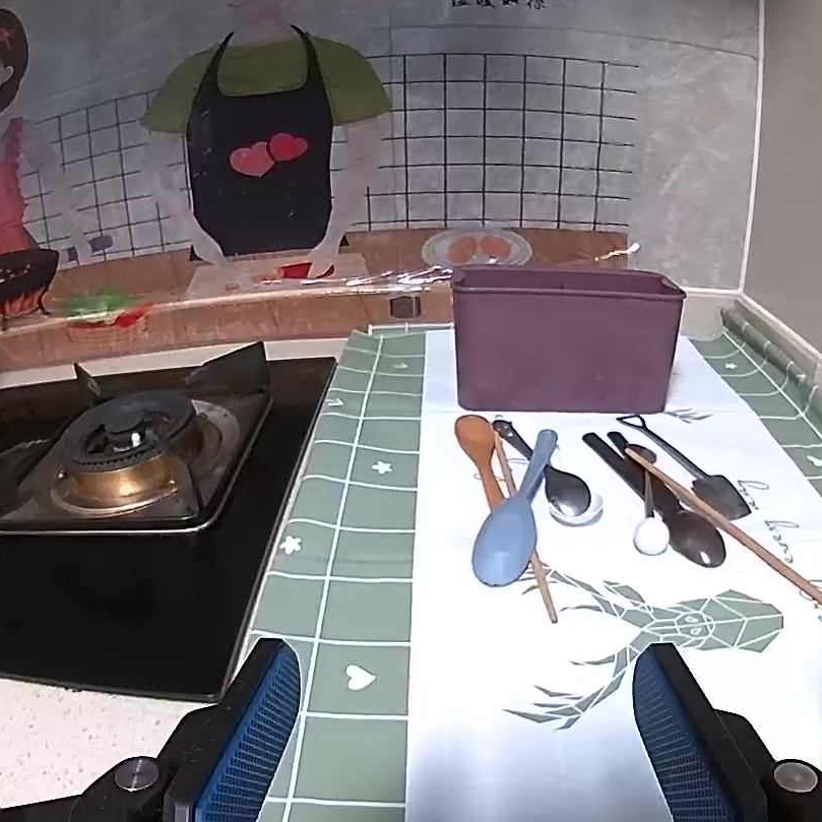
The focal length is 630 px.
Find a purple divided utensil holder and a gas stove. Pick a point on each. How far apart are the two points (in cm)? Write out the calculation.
Purple divided utensil holder: pixel (543, 336), depth ~ 48.2 cm
Gas stove: pixel (80, 528), depth ~ 37.6 cm
Gap across the image ~ 36.1 cm
Depth gap = 48.2 - 37.6 = 10.6 cm
Distance = sqrt(gap across the image**2 + depth gap**2) = sqrt(36.1**2 + 10.6**2) = 37.6 cm
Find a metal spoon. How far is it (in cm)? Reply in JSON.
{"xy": [571, 501], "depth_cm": 40.8}
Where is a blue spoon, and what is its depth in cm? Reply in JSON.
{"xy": [503, 548], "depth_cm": 35.6}
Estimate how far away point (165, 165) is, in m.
0.566
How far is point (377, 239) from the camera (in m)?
0.633
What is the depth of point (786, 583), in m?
0.340
